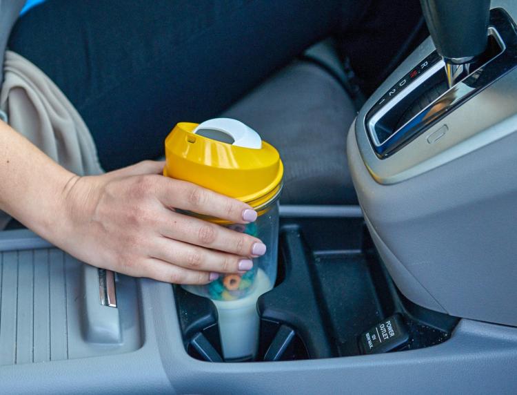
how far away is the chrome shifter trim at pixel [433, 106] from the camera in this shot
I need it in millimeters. about 791 mm
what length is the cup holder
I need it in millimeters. about 238 mm
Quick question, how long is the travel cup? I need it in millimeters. about 193 mm
